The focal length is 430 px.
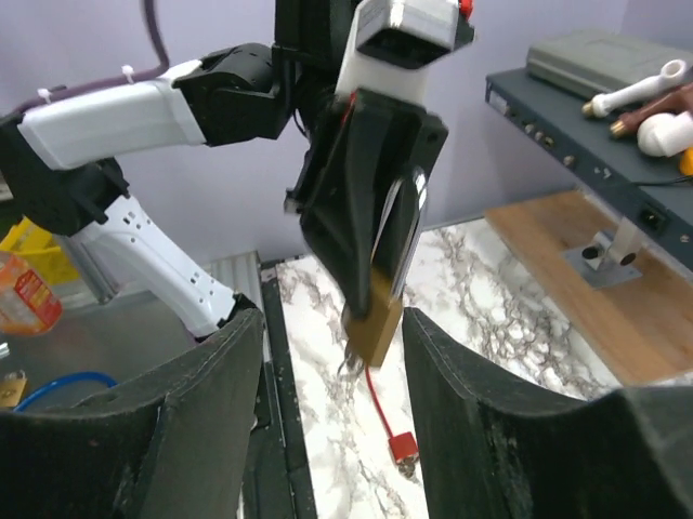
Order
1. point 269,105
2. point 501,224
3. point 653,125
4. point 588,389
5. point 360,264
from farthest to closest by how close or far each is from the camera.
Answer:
point 501,224 > point 588,389 > point 653,125 > point 269,105 > point 360,264

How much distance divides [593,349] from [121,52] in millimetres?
817

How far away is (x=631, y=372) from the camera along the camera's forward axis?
1.962 feet

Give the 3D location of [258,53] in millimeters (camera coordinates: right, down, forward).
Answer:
(-73, -166, 337)

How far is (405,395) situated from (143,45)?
0.624 metres

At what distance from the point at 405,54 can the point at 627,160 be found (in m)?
0.361

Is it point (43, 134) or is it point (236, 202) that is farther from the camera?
point (236, 202)

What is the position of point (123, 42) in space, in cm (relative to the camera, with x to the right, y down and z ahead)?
(-31.4, -30.6, 58.6)

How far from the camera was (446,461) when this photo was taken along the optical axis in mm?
82

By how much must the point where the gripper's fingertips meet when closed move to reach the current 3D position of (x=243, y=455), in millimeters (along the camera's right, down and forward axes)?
(-23, 33, -34)

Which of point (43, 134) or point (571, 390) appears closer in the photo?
point (43, 134)

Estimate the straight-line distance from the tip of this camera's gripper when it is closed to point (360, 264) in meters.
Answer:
0.102

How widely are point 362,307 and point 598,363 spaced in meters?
0.539

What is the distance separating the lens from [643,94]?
475 millimetres

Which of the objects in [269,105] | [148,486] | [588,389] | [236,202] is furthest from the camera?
[236,202]

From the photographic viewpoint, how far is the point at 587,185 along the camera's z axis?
1.642 feet

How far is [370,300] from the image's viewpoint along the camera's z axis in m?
0.249

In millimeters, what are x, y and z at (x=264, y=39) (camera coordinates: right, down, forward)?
(-126, -331, 628)

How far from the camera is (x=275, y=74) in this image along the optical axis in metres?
0.309

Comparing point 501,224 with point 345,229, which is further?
point 501,224

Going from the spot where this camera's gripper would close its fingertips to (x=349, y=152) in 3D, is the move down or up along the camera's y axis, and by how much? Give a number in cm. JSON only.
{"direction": "up", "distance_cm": 8.1}

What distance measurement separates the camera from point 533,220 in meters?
0.866

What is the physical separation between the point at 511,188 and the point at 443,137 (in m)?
0.751

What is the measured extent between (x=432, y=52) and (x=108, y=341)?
0.742m

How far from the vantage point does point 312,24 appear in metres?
0.279

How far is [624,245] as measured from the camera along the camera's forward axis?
2.200ft

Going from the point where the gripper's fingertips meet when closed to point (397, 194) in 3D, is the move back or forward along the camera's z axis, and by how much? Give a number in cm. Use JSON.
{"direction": "forward", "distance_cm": 10.3}
